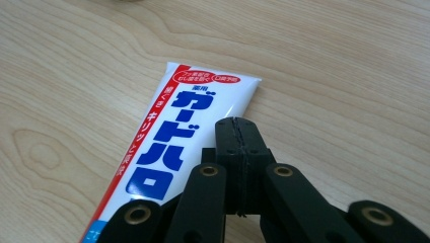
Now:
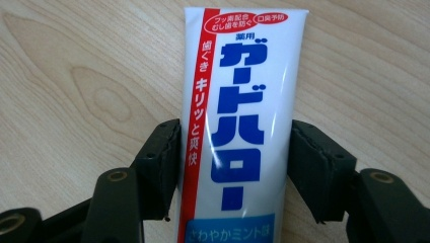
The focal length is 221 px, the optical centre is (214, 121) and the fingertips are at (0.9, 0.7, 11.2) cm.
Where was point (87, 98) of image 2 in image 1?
[23, 154]
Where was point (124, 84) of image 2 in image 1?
[58, 138]
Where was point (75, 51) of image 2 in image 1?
[19, 118]
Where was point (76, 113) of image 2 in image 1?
[12, 168]
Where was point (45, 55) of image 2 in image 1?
out of view
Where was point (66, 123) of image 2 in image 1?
[2, 178]
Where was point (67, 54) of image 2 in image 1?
[11, 121]
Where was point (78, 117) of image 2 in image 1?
[13, 172]
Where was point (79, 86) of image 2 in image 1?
[18, 145]
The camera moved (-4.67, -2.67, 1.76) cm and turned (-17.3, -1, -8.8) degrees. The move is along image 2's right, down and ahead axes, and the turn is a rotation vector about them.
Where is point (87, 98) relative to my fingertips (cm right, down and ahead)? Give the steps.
Match in image 1: (23, 154)
Lens distortion: small
With the camera's turn undone = (23, 154) rotated by (17.3, 1, 8.8) degrees = (28, 57)
Shift in x = 28 − 87 = -59 px
Pixels from centre = 28 − 214 = -186 px
Depth = (focal length × move right − pixels from centre × move ahead) ÷ shift = (221 × (-4.67) − (-186) × 1.76) ÷ (-59) = (-1032.07 − (-327.36)) ÷ (-59) = -704.71 ÷ (-59) = 11.9 cm
Right of the camera = (x − centre x) × depth ÷ focal length = (87 − 214) × 11.9 ÷ 221 = -6.8 cm
Down from the camera = (y − centre y) × depth ÷ focal length = (98 − 121) × 11.9 ÷ 221 = -1.2 cm
From the fingertips = (right, down, depth) − fingertips = (-6.8, -1.2, 11.9) − (0.9, 0.7, 11.2) = (-7.7, -1.9, 0.7) cm
Between the fingers? no
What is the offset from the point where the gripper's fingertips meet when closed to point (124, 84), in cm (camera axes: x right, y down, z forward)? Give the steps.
Match in image 1: (58, 138)
Lens distortion: small
With the camera's turn undone = (58, 138) rotated by (17.3, 1, 8.8) degrees = (62, 46)
Shift in x = 62 − 124 = -62 px
Pixels from centre = 62 − 214 = -152 px
Depth = (focal length × move right − pixels from centre × move ahead) ÷ shift = (221 × (-4.67) − (-152) × 1.76) ÷ (-62) = (-1032.07 − (-267.52)) ÷ (-62) = -764.55 ÷ (-62) = 12.3 cm
Right of the camera = (x − centre x) × depth ÷ focal length = (124 − 214) × 12.3 ÷ 221 = -5.0 cm
Down from the camera = (y − centre y) × depth ÷ focal length = (84 − 121) × 12.3 ÷ 221 = -2.1 cm
From the fingertips = (right, down, depth) − fingertips = (-5.0, -2.1, 12.3) − (0.9, 0.7, 11.2) = (-5.9, -2.8, 1.1) cm
Between the fingers? no
